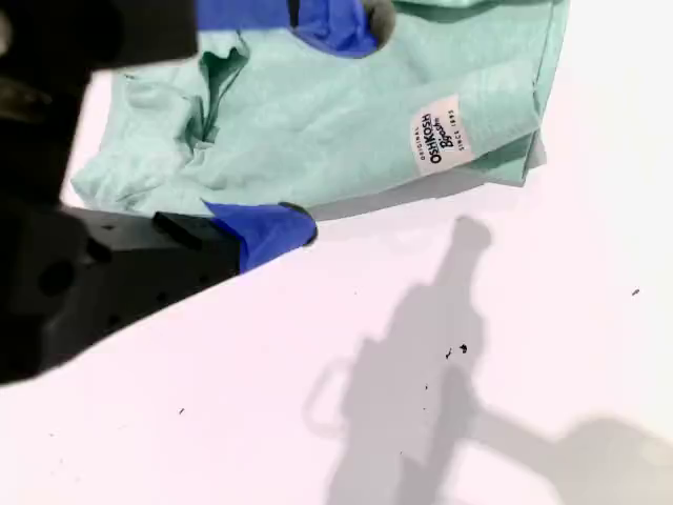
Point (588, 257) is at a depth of 13.3 cm.
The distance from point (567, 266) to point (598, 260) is 0.9 cm.
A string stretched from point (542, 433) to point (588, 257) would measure 6.5 cm.
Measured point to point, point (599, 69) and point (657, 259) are 6.0 cm apart.
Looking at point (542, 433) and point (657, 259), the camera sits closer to point (657, 259).
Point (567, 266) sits 13.7 cm from the camera.
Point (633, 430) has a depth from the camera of 13.0 cm.
